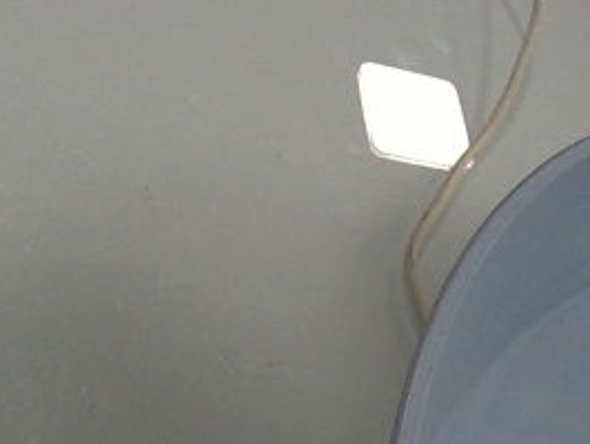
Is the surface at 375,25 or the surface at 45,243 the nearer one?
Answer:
the surface at 45,243
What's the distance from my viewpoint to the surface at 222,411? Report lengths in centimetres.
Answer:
39.3 cm
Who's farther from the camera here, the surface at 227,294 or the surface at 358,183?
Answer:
the surface at 358,183
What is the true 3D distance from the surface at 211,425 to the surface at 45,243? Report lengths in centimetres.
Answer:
11.6 cm
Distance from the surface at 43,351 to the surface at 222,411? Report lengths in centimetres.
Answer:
8.3 cm
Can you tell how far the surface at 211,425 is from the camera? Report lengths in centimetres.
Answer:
38.7 cm
